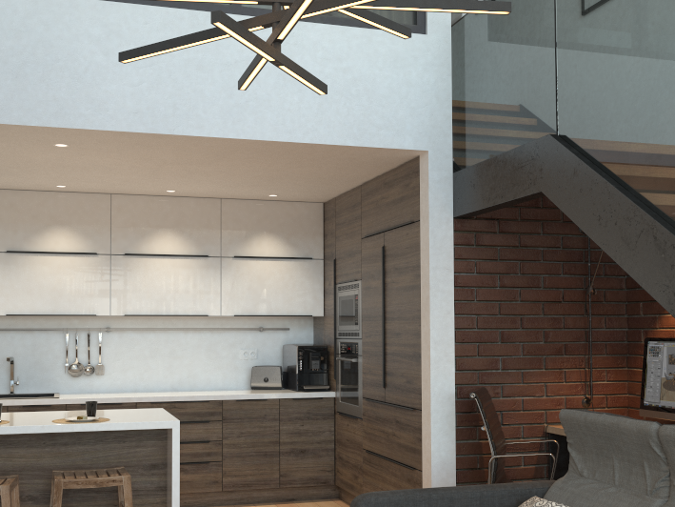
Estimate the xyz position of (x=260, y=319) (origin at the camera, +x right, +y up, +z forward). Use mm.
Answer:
(-654, -562, 7120)

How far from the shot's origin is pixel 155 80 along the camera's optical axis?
4.61 m

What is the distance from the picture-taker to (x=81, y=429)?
14.2 ft

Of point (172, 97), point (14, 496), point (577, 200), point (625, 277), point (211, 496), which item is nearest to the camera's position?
point (577, 200)

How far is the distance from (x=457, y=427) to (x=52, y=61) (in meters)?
3.06

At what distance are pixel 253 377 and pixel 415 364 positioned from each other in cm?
210

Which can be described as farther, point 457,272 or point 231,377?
point 231,377

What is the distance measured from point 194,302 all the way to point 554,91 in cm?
349

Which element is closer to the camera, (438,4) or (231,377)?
(438,4)

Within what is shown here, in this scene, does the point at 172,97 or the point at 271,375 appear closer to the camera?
the point at 172,97

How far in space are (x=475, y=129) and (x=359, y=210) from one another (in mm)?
1469

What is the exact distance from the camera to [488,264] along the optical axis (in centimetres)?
515

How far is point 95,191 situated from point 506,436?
139 inches

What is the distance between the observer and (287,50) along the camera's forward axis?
4.86 metres

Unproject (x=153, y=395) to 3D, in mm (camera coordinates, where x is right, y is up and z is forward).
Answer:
(-1378, -1067, 6246)

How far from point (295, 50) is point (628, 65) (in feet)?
6.39

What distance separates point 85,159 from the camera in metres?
5.25

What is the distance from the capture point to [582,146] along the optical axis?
3951 mm

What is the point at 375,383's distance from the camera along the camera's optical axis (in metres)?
5.81

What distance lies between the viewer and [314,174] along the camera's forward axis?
5.83 metres

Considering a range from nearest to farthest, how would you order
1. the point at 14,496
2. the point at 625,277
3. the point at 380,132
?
the point at 14,496 < the point at 380,132 < the point at 625,277

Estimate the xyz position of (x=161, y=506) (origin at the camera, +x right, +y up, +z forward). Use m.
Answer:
(-0.98, -1.41, 4.62)

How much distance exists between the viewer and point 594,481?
349 cm
